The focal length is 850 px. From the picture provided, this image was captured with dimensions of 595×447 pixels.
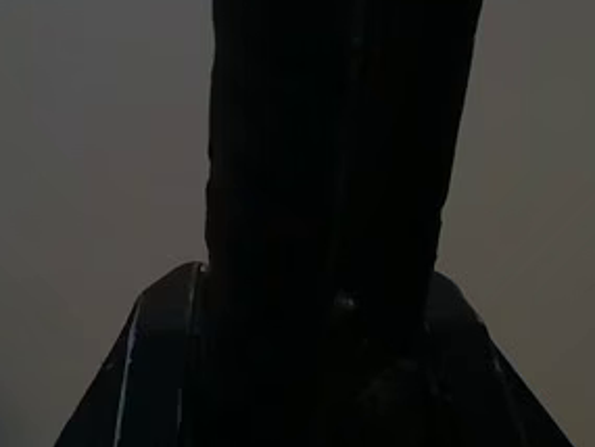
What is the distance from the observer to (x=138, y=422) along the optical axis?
0.071m

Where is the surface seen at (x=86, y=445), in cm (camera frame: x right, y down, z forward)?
(-1.7, 1.8, 6.9)

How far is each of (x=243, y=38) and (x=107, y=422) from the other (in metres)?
0.034

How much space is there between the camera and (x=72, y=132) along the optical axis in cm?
36.8

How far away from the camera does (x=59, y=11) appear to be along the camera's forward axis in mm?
339

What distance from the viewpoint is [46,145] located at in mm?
374

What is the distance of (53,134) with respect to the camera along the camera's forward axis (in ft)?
1.216

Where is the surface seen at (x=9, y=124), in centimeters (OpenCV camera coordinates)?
(-13.1, -4.5, 37.2)

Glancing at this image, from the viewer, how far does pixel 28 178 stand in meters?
0.386

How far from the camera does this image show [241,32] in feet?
0.198

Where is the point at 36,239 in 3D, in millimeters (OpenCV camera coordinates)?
(-127, 7, 403)

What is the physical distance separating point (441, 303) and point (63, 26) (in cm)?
29.4

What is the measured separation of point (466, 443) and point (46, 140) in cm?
33.2

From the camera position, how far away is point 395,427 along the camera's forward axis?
7.3 cm

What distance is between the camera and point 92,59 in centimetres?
34.7
